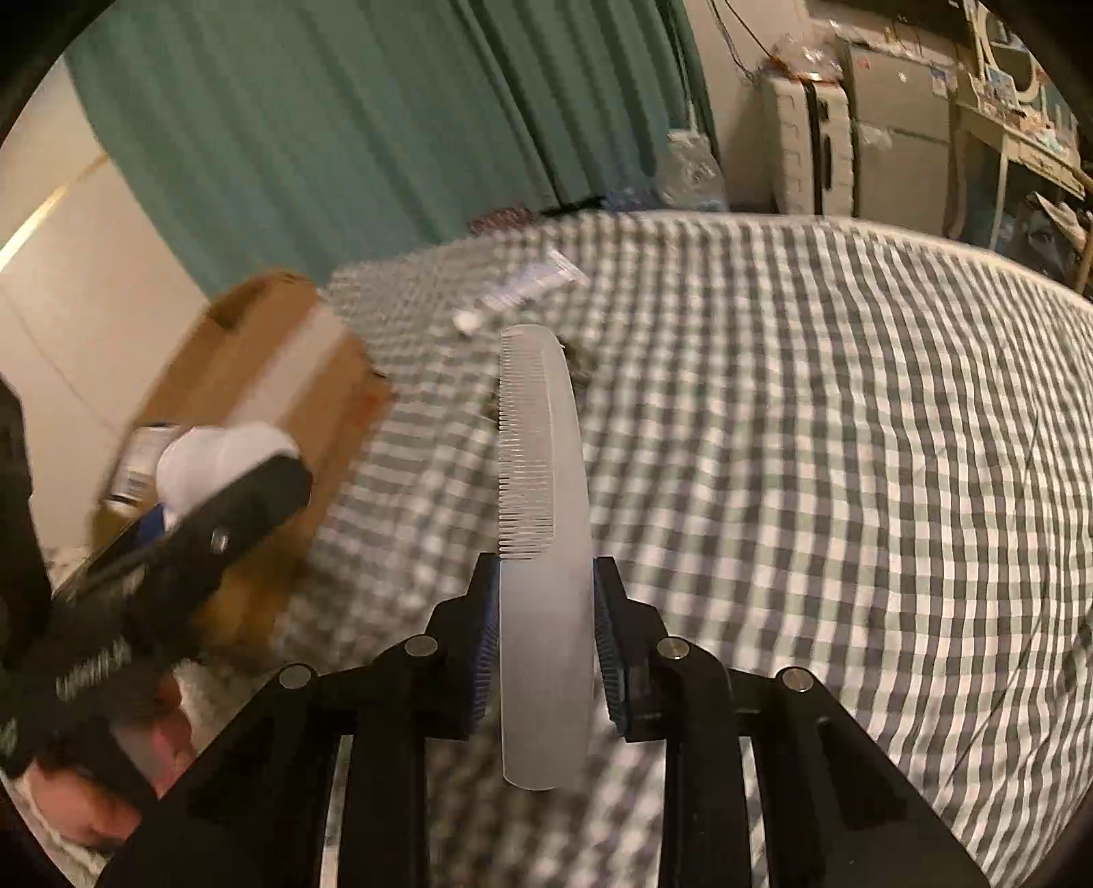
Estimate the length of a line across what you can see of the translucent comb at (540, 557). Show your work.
Physical size ~ 2.8 cm
Edges: (499, 557), (593, 557)
Apparent size = 593 - 499 = 94 px
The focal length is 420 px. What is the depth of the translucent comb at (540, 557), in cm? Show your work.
Distance from the camera = focal length * physical size / apparent size = 420 * 2.8 / 94 = 12.5 cm
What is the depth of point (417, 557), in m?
0.244
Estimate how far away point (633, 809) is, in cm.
13.2
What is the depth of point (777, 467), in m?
0.196
